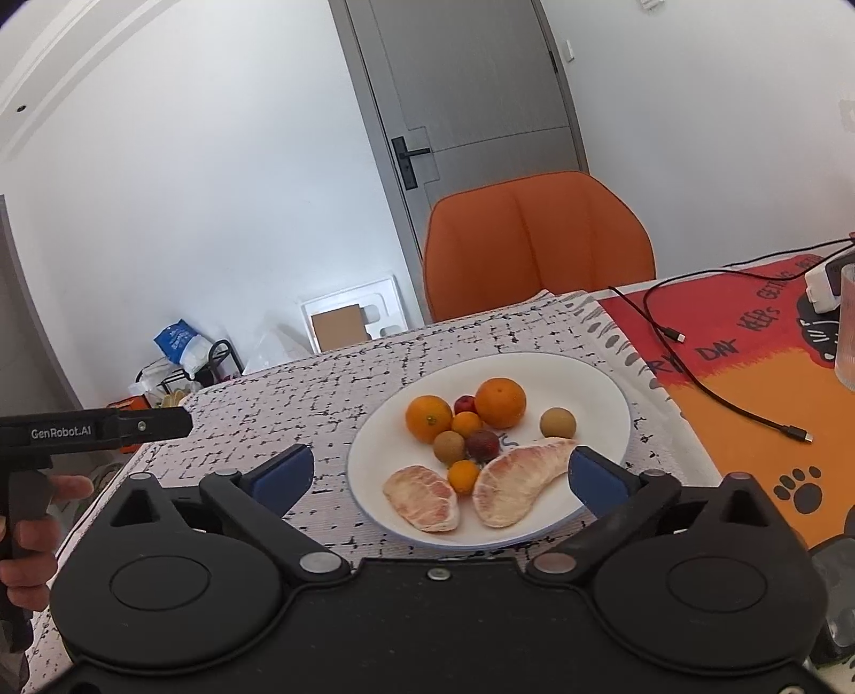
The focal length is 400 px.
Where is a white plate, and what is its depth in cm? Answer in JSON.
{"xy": [384, 447], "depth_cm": 30.2}
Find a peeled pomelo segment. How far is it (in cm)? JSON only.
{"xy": [512, 483], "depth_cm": 23.7}
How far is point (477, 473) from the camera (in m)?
0.25
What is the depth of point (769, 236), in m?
0.58
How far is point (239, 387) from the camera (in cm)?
56.4
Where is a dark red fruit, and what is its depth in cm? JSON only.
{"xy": [464, 403], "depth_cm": 32.7}
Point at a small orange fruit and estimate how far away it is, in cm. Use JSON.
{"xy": [428, 415], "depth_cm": 30.6}
